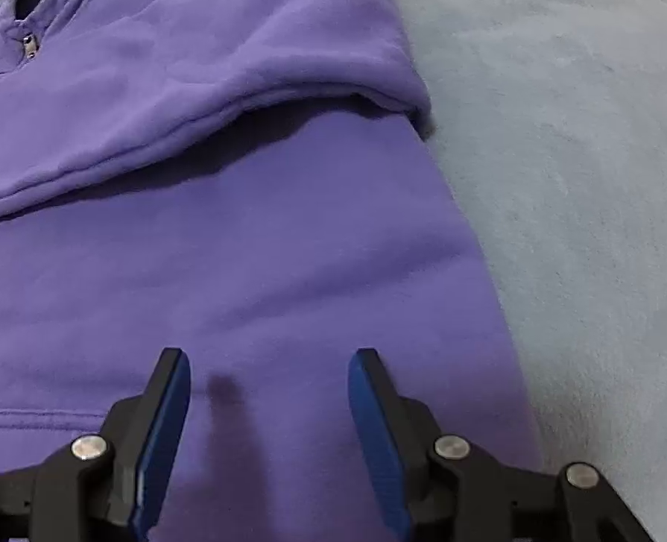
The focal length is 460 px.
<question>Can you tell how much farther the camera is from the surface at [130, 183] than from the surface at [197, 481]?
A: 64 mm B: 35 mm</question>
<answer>A</answer>
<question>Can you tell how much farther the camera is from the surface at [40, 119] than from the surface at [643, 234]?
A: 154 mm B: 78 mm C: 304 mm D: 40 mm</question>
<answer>B</answer>
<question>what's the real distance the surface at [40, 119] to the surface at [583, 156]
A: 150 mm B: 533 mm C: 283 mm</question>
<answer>C</answer>
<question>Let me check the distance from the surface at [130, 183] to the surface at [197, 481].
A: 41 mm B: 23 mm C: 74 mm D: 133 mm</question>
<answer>D</answer>
